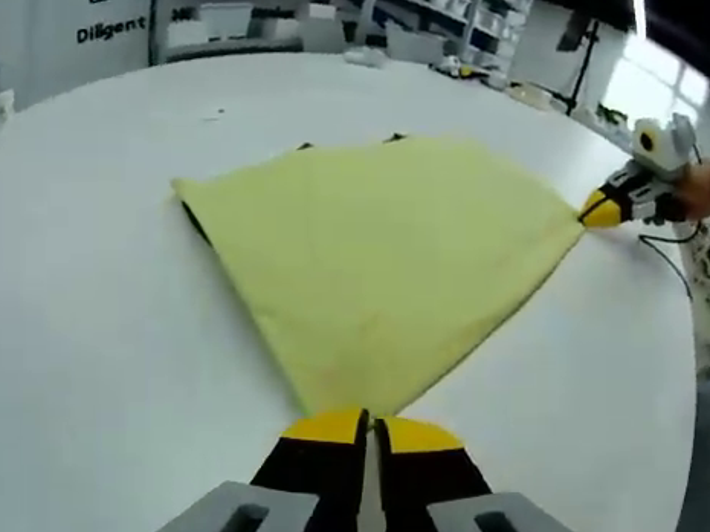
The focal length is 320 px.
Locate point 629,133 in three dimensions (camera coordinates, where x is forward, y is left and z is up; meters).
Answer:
(2.462, -3.112, 1.539)

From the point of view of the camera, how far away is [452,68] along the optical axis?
1.06m

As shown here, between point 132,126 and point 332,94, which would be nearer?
point 132,126

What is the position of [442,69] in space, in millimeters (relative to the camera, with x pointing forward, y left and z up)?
(1107, -344, 798)

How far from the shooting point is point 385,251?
0.656ft

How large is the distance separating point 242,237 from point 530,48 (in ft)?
18.62

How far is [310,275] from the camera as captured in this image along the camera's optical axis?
172 millimetres

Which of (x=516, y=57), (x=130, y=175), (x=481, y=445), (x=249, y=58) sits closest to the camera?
(x=481, y=445)

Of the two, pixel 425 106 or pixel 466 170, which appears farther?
pixel 425 106

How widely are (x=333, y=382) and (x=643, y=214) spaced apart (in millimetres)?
380

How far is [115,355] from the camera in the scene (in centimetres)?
11.7

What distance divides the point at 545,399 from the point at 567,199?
0.32 meters

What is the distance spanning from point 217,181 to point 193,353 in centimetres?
14.6

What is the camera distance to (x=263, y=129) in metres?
0.33

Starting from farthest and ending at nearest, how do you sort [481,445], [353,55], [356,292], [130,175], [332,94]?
1. [353,55]
2. [332,94]
3. [130,175]
4. [356,292]
5. [481,445]

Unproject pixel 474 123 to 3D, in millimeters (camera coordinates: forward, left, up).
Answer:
(528, -217, 265)

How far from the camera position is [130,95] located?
41.8 centimetres

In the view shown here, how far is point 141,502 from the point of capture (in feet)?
0.25

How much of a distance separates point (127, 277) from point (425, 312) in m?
0.17

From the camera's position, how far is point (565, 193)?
370 mm

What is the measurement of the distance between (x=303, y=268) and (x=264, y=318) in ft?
0.14

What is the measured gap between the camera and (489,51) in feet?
11.68

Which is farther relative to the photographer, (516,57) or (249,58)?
(516,57)
